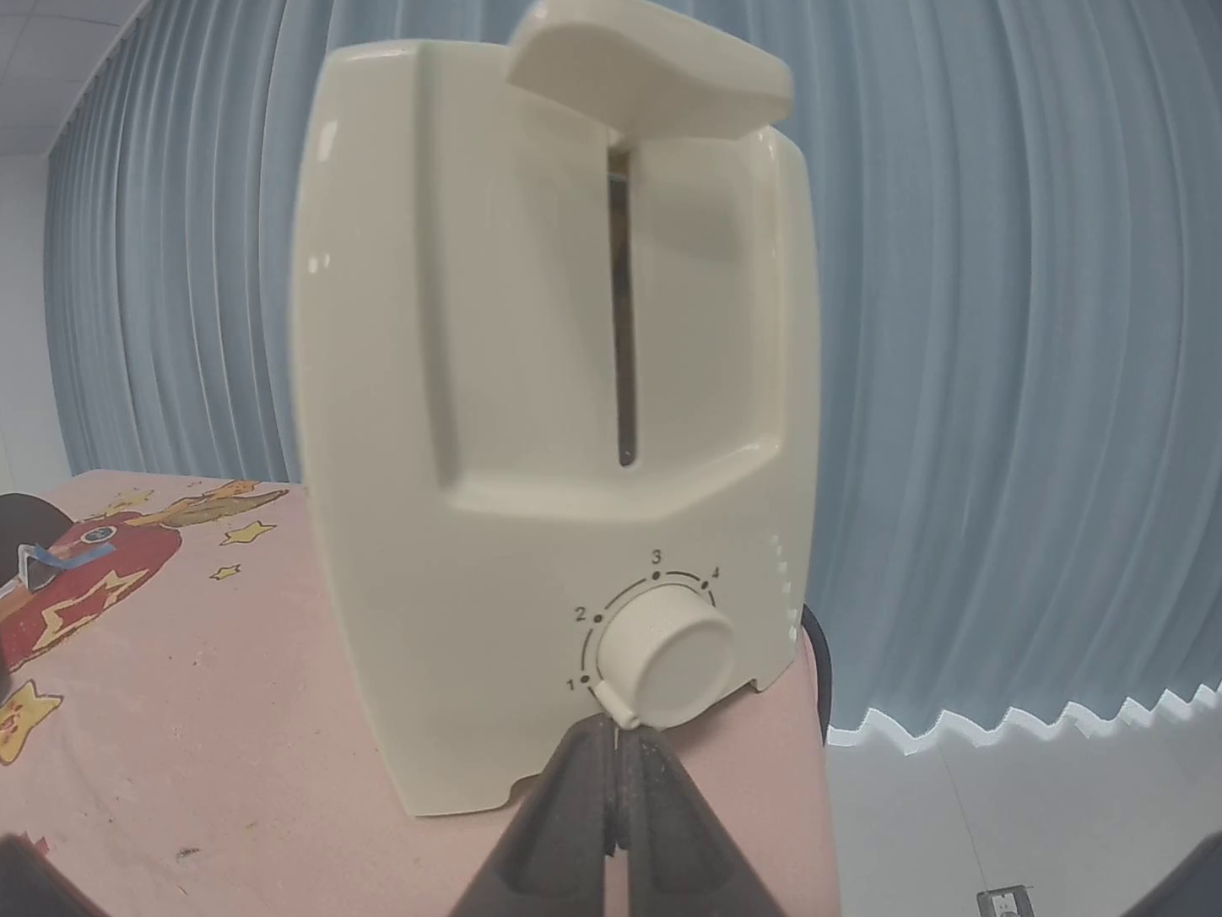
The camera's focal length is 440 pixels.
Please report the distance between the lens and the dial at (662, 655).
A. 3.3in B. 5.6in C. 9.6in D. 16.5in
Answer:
A. 3.3in
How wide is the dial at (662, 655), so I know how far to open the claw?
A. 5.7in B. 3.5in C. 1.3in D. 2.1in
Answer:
C. 1.3in
